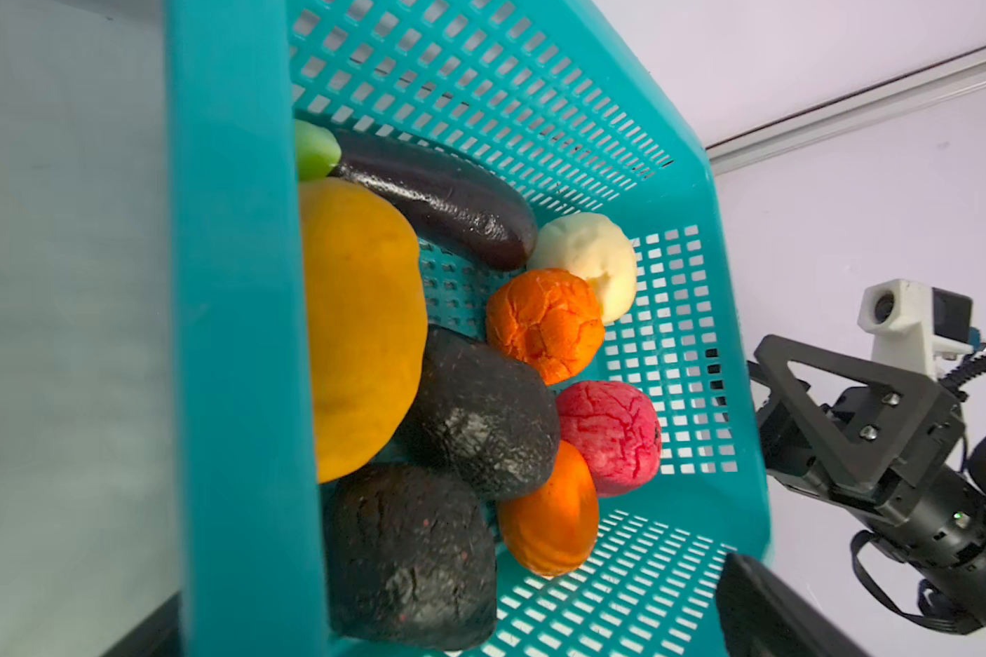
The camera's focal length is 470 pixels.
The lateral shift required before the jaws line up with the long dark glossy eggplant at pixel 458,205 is 0.5 in to the left.
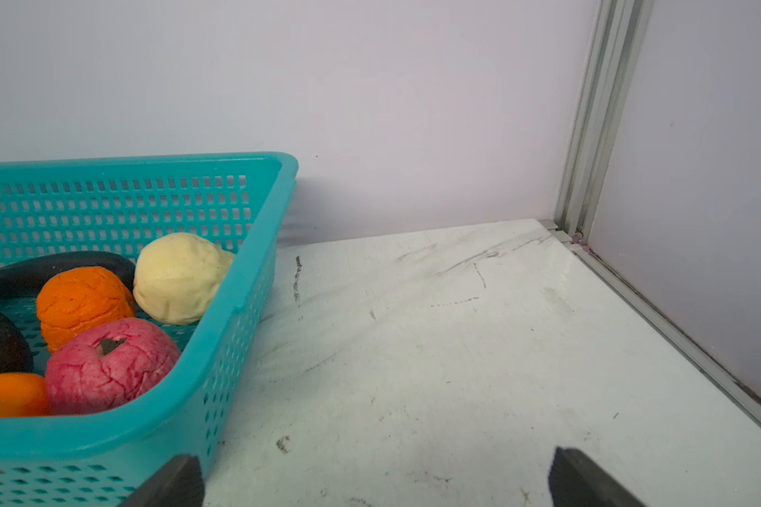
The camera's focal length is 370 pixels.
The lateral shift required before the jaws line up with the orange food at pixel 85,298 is 7.6 in to the left.
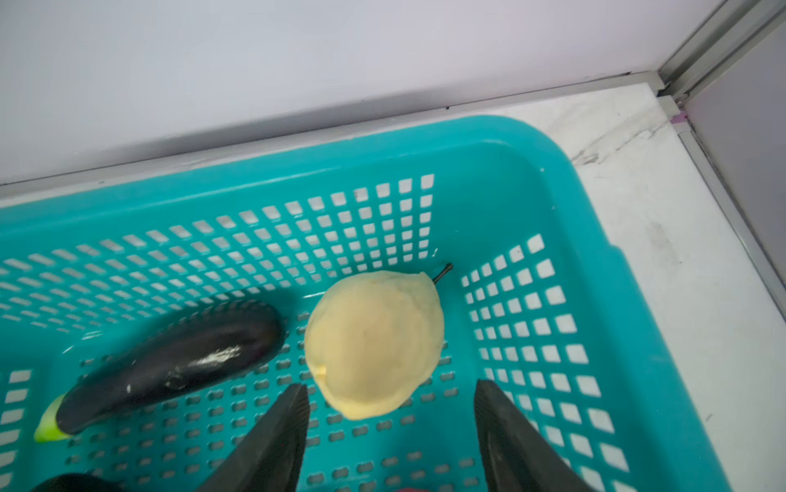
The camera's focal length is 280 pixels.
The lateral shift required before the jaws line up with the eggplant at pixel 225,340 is 3.6 in to the left.
